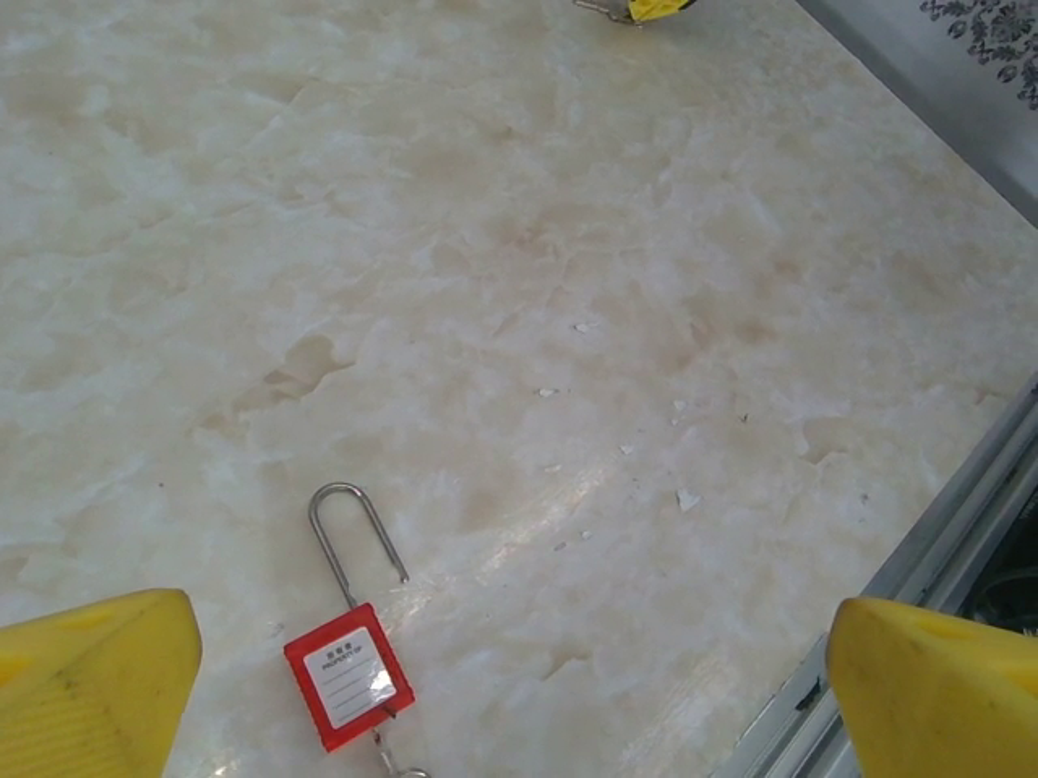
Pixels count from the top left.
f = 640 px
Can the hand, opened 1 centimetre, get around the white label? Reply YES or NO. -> NO
